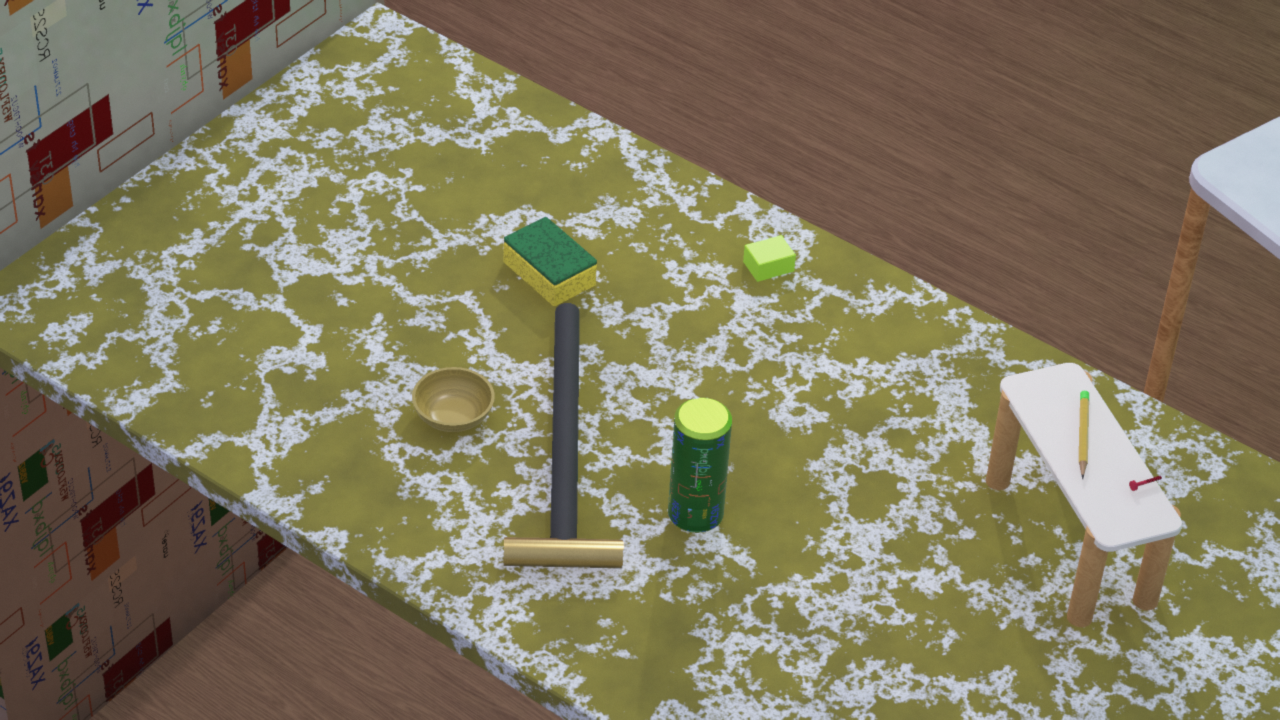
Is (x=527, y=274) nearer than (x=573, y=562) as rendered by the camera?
No

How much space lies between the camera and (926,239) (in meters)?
4.100

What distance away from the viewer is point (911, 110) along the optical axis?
4.312 m

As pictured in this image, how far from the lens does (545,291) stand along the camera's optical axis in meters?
2.861

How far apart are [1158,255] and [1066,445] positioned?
1.573 metres

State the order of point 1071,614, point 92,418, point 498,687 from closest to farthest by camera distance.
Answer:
point 1071,614 < point 92,418 < point 498,687

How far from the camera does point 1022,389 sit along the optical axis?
2632 mm

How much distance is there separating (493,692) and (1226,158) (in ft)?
3.720

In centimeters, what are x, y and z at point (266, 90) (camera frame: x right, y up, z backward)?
(-41.1, 29.6, -309.5)

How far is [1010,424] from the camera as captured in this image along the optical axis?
264.2 cm

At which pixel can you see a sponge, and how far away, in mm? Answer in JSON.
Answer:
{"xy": [550, 261], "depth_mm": 2860}

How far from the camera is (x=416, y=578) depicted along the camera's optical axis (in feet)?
8.512

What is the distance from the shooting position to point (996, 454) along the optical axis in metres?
2.675

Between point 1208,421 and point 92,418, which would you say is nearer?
point 92,418

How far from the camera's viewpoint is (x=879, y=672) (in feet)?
8.321

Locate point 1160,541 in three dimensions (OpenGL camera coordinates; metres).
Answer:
(0.469, -0.164, -2.537)

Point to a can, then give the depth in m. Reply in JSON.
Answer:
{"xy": [699, 465], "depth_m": 2.580}

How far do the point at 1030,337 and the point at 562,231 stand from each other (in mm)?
490

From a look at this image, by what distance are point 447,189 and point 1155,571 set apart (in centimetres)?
87.9
